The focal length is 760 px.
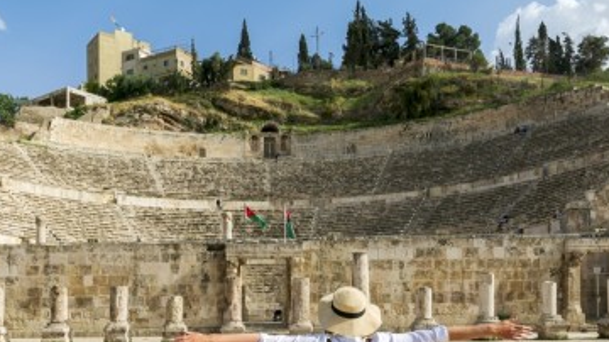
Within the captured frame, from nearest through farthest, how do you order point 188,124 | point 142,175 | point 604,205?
point 604,205 < point 142,175 < point 188,124

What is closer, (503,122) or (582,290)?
(582,290)

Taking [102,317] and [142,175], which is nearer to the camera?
[102,317]

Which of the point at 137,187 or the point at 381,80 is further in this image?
the point at 381,80

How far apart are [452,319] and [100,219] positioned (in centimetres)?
2569

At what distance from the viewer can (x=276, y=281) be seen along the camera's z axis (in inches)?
1397

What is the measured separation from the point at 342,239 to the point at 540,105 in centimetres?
3103

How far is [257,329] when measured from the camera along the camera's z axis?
27.5 meters

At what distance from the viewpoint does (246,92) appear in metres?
76.1

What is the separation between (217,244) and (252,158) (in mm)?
34588

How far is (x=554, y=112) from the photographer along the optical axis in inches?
2042

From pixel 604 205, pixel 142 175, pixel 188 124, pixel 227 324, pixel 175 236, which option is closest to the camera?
pixel 227 324

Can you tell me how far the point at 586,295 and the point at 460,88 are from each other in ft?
137

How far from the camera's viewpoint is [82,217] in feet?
144

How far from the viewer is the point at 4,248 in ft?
85.0

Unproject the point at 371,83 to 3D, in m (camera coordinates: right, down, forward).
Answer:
(6.95, -9.07, 80.11)

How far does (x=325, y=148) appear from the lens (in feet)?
200

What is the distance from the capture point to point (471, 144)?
54.2 meters

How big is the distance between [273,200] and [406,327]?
2850 centimetres

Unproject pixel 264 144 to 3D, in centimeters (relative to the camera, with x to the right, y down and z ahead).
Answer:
(-327, -211, 6176)

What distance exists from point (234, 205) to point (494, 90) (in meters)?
29.2

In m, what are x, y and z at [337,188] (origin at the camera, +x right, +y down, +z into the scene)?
(2.36, 1.31, 54.72)

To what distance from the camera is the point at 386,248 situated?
26.1 metres
